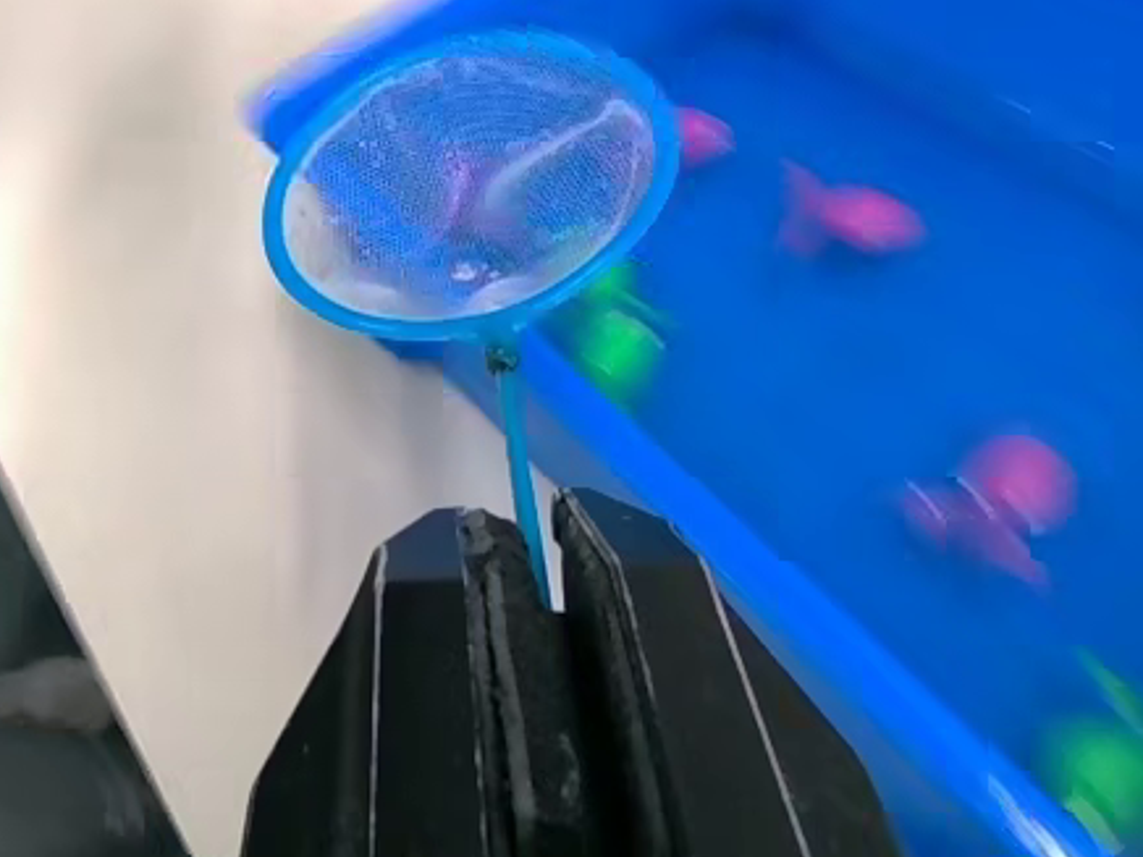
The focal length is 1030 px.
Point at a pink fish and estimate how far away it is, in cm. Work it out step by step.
Position in the image: (866, 218)
Endpoints: (790, 208), (908, 208)
Span in the image = 908 - 790 = 118 px
True span ≈ 3.2 cm
Distance = focal length * true span / span in the image = 1030 * 3.2 / 118 = 27.9 cm
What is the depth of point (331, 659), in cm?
6.9
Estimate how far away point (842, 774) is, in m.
0.06
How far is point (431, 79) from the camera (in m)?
0.20
